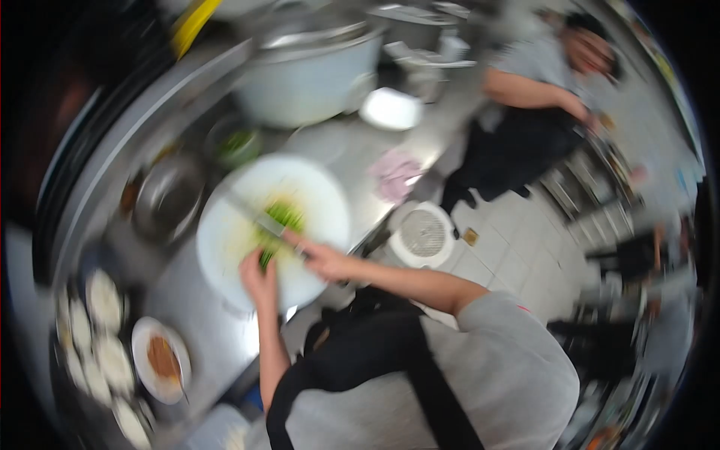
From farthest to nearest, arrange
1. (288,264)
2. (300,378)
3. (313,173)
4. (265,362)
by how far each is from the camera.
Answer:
(313,173) > (288,264) > (265,362) > (300,378)

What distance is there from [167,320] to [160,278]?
0.389 feet

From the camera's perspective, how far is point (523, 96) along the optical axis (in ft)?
1.692

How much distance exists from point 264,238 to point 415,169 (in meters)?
0.403

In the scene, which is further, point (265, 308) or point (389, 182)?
point (389, 182)

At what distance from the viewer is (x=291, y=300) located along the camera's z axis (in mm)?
469

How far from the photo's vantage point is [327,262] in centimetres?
41.3

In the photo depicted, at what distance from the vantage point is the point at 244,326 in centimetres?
43.0

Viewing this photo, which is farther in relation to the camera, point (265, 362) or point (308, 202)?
point (308, 202)

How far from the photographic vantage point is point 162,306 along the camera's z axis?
0.448 m

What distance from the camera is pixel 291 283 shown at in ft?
1.531

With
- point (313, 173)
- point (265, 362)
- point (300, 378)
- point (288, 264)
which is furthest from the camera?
point (313, 173)

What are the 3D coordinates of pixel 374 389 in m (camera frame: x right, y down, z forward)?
(0.014, 0.147, 0.182)

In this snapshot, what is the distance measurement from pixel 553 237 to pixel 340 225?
196.4 cm

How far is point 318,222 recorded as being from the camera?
49.3 cm

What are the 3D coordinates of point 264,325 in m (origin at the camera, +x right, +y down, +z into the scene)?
(-0.182, 0.174, 0.386)

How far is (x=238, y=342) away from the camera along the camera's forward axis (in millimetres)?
419

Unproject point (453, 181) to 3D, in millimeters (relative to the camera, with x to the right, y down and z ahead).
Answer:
(515, -290, 1182)

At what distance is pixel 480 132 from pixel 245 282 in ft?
3.576

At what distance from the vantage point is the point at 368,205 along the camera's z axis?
514 mm

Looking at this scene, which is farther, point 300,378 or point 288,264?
point 288,264

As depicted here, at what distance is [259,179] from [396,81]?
52.0cm

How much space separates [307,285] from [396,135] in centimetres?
46.7
